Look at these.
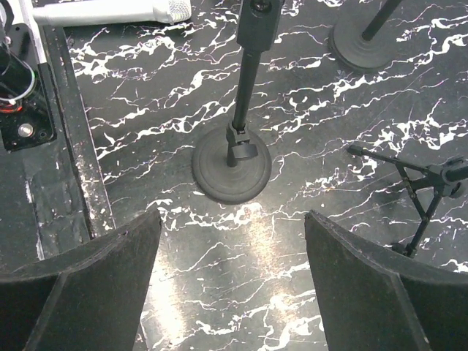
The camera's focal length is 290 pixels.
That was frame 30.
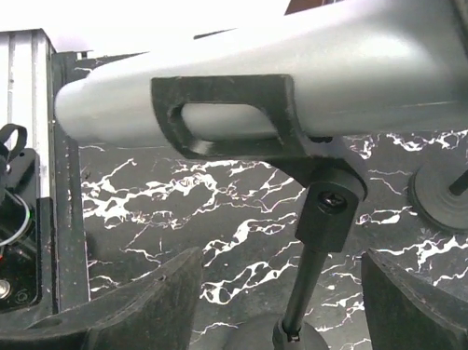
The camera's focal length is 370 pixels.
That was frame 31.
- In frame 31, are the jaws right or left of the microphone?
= left
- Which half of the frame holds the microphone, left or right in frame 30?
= left
